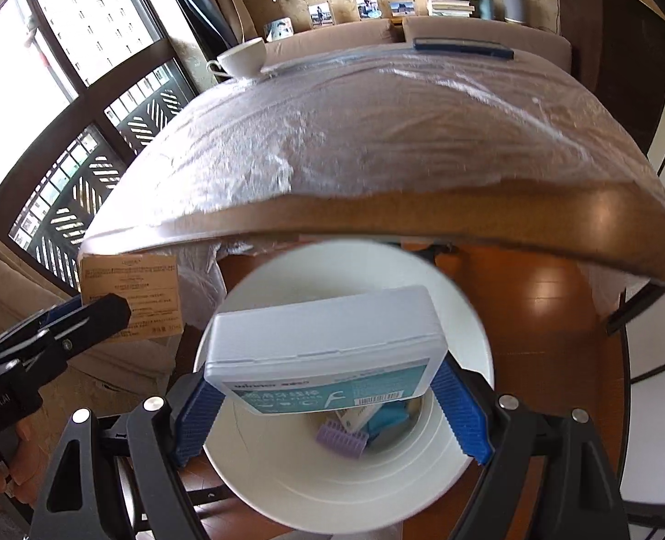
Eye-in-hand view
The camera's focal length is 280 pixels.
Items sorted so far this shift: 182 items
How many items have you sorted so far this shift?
182 items
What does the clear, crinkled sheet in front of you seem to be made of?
Plastic
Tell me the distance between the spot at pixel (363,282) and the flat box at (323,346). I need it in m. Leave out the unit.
0.221
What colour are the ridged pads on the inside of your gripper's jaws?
Blue
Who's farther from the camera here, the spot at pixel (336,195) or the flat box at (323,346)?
spot at pixel (336,195)
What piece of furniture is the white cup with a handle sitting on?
Table
